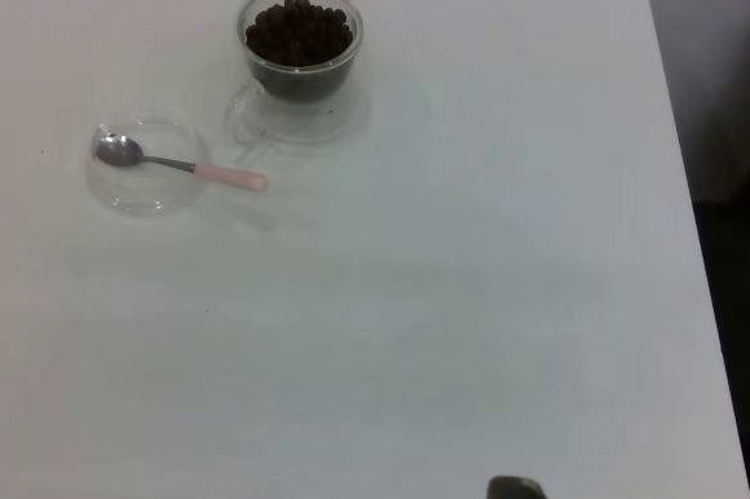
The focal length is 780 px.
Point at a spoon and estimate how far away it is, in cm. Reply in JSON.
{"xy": [120, 151], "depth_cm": 57.5}
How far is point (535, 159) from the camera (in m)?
0.590
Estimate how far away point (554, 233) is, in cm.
55.8
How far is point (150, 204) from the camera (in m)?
0.558
